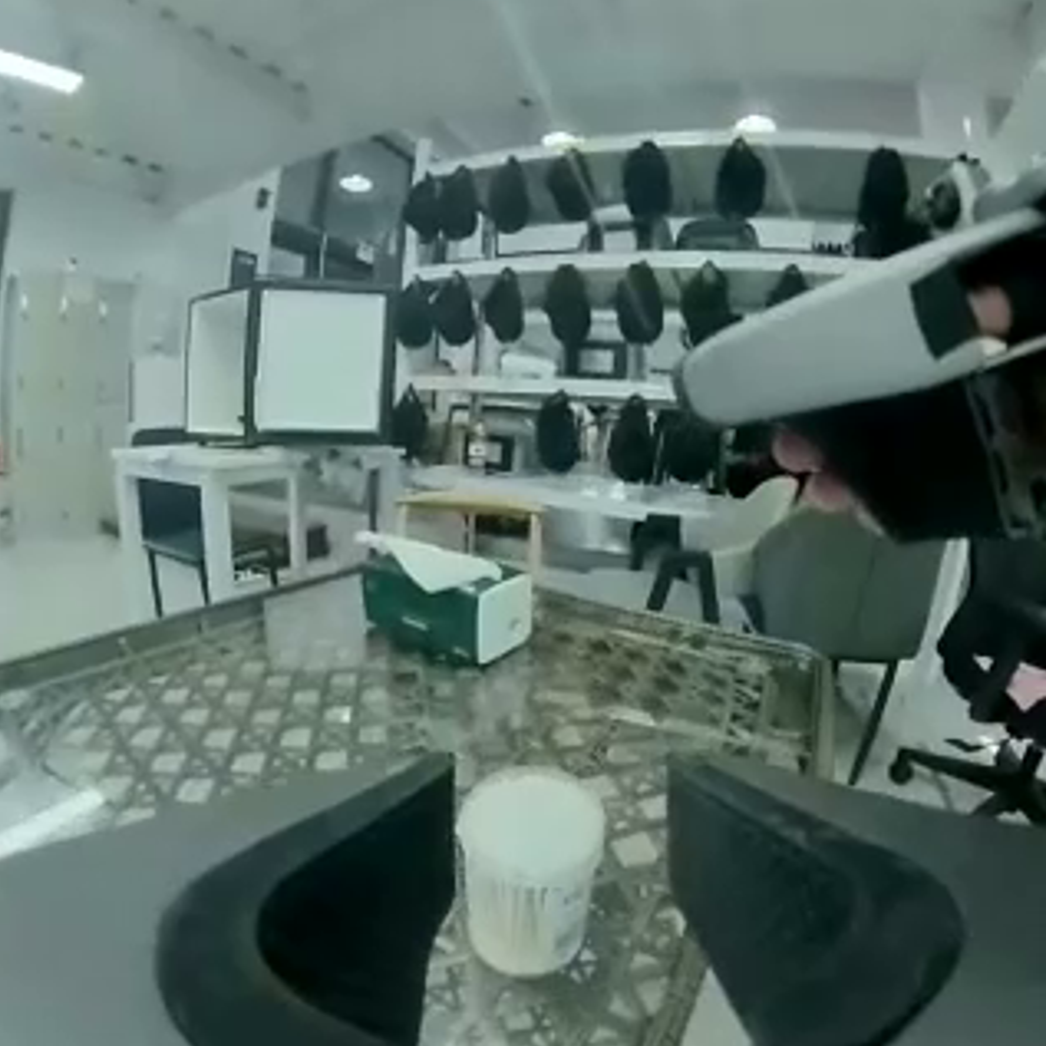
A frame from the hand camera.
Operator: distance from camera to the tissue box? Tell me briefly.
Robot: Depth: 0.446 m.
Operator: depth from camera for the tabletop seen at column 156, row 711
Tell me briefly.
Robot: It's roughly 0.323 m from the lens.
